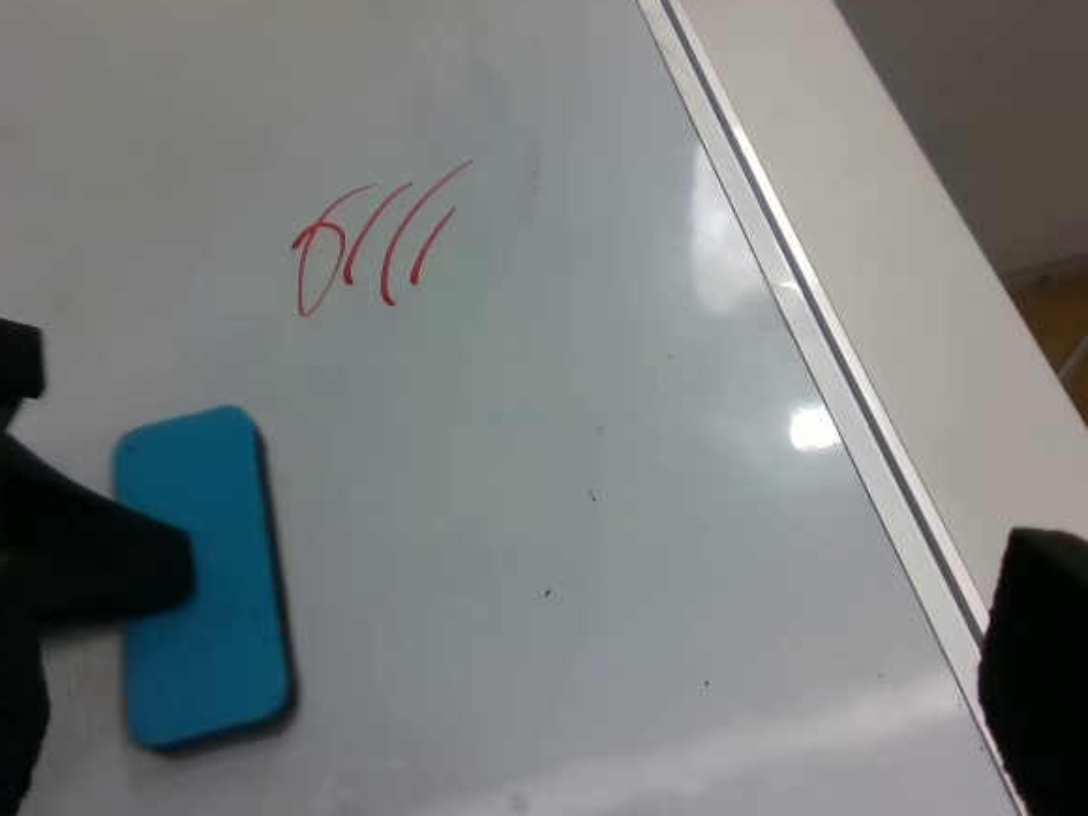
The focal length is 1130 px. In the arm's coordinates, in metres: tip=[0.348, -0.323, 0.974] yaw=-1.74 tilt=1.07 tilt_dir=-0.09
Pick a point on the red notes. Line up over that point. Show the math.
Red notes: pixel (379, 246)
Spot straight below the gripper: below the picture
Offset right in the picture ≈ -0.080 m
Offset up in the picture ≈ 0.291 m
Picture right, in the arm's axes = (cos(yaw), sin(yaw)) = (cos(-1.74), sin(-1.74)) = (-0.168, -0.986)
Picture up, in the arm's axes = (-sin(yaw), cos(yaw)) = (0.986, -0.168)
Move = offset right * picture right + offset up * picture up = -0.080 * (-0.168, -0.986) + 0.291 * (0.986, -0.168) = (0.300, 0.030) m
Goal = tip + move = (0.348, -0.323) + (0.300, 0.030) = (0.648, -0.293) m
Distance to move = sqrt(0.300^2 + 0.030^2) = 0.301 m
Already lined up (within 0.02 m)? 0.301 >= 0.02, so no
